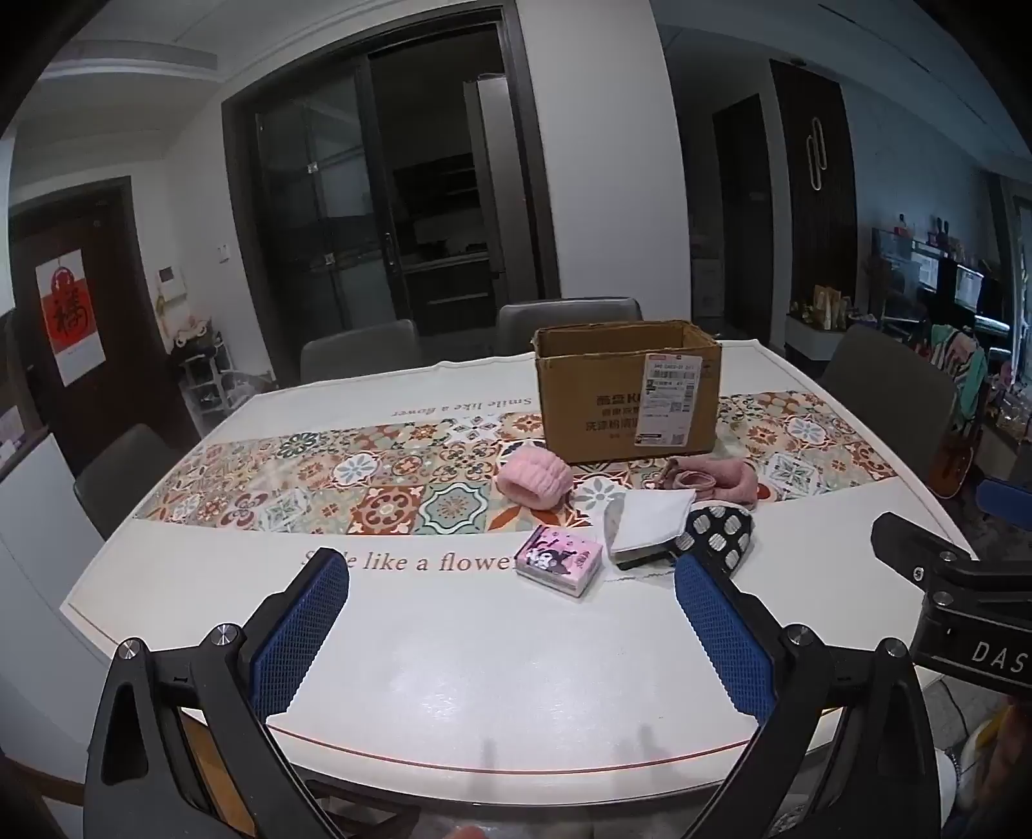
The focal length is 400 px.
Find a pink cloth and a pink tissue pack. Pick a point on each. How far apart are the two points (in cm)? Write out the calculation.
Pink cloth: pixel (535, 479), depth ≈ 43.2 cm
Pink tissue pack: pixel (564, 560), depth ≈ 35.6 cm
Gap in the image plane ≈ 7.3 cm
Depth gap = 43.2 - 35.6 = 7.6 cm
Straight-line distance = √(gap in the image plane² + depth gap²) = √(7.3² + 7.6²) = 10.5 cm
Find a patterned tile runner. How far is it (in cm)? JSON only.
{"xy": [381, 479], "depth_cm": 56.3}
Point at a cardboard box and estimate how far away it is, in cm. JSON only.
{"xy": [593, 386], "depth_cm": 46.5}
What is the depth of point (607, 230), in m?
1.46
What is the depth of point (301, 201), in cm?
151.6
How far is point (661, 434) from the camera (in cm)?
49.2
